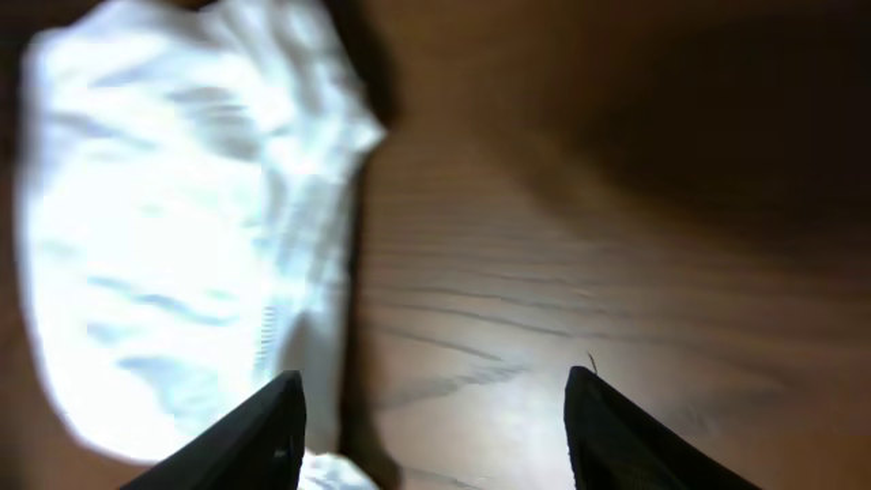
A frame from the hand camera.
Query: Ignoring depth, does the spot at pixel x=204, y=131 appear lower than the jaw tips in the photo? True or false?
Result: false
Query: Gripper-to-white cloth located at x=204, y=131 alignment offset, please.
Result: left 10.1 centimetres and up 3.6 centimetres
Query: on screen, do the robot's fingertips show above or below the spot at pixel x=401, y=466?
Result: above
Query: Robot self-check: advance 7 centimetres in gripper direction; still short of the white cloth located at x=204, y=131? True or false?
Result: true
